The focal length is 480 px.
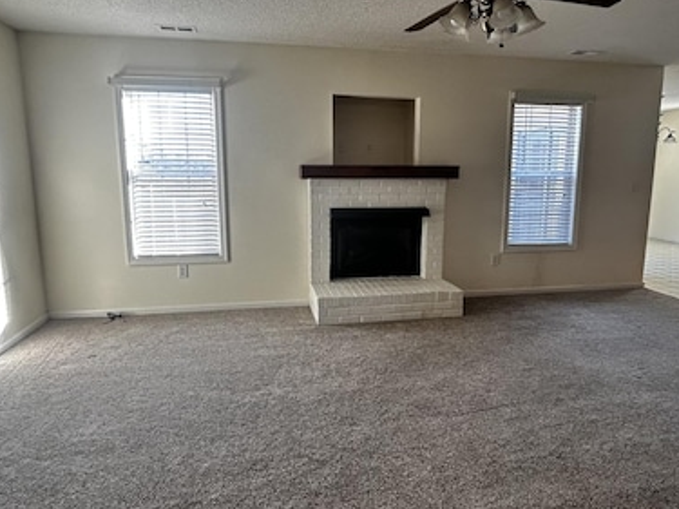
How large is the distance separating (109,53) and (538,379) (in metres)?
4.29

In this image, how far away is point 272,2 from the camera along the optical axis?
3.31m

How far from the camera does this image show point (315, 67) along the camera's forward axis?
4.52 metres

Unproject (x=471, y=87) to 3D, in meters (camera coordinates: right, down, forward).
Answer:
(1.35, -1.70, 4.85)

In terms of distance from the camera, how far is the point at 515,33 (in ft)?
8.06

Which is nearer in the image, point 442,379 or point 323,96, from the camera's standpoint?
point 442,379

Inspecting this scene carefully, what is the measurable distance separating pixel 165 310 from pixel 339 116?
2644mm

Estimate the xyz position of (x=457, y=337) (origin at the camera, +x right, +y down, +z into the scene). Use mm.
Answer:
(970, 679, 3929)

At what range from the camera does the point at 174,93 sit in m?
4.34

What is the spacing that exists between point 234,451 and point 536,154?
14.1 feet

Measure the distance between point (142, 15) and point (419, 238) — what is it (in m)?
3.08

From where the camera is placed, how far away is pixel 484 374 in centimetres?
324

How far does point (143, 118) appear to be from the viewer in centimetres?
433

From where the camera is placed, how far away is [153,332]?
13.5ft

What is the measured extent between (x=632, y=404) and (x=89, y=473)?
9.60 ft

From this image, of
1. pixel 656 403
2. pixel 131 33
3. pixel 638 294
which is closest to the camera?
pixel 656 403

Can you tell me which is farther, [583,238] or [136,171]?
[583,238]

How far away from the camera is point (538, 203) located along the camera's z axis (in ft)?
17.1

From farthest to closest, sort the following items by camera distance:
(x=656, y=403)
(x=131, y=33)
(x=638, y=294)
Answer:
(x=638, y=294) > (x=131, y=33) > (x=656, y=403)

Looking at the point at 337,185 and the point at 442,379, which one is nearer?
the point at 442,379

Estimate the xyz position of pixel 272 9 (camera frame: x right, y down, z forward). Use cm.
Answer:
(-47, -175, 346)

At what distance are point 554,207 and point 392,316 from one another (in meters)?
2.35

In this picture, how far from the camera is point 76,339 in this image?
13.1 ft
